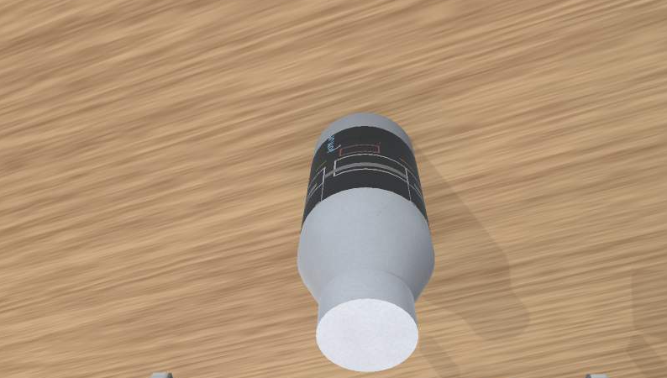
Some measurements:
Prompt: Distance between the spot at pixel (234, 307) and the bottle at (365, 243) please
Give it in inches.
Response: 6.4

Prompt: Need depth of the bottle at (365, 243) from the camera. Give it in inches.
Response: 6.4

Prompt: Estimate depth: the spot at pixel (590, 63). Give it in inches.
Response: 8.7

